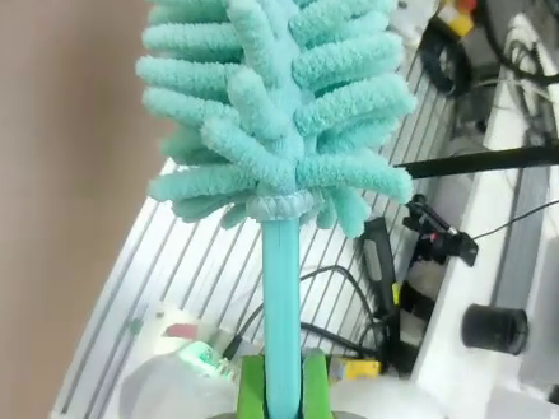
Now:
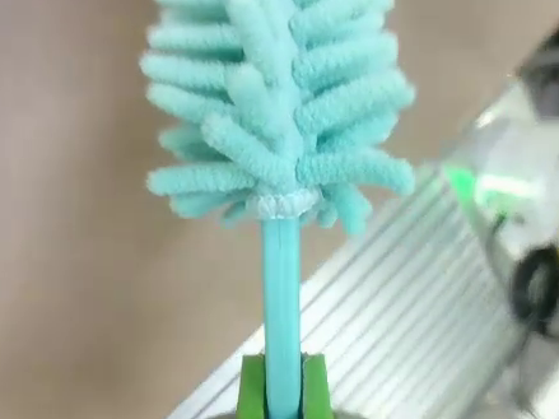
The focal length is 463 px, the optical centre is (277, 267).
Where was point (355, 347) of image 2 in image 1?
hidden
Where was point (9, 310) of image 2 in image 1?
[54, 68]
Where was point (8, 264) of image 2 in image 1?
[48, 39]
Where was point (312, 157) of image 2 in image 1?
moved
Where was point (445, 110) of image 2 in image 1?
out of view
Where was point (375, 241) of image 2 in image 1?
hidden
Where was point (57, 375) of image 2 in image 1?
[97, 108]
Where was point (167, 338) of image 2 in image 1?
hidden
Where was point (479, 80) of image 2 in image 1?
out of view
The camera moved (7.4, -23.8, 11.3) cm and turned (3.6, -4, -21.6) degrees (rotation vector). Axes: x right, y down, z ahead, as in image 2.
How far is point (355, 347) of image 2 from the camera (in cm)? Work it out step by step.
In image 1: hidden, so can't triangulate
Depth by eye ~ 58.6 cm
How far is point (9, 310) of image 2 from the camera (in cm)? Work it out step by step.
In image 1: (54, 68)
Lens distortion: too large to triangulate
Depth by eye ~ 26.4 cm
